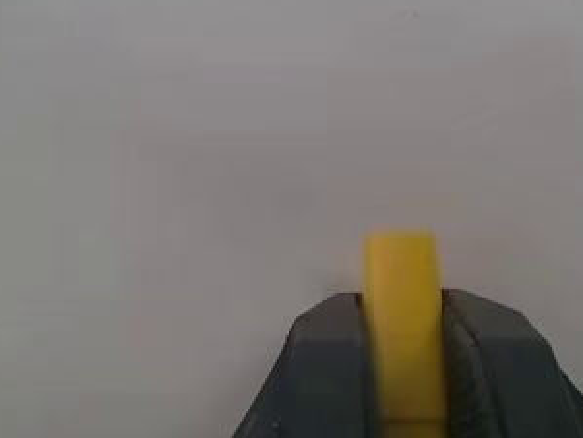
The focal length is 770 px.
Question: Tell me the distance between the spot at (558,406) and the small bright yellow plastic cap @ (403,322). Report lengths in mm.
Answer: 24

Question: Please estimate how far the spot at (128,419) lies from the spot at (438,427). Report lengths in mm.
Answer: 37

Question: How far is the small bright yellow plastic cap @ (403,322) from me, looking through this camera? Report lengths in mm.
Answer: 89

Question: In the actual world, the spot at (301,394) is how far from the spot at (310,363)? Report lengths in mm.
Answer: 5

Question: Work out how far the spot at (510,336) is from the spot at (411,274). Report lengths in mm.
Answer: 17

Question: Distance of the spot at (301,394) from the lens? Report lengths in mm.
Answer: 70

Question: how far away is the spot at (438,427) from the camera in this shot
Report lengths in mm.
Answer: 82

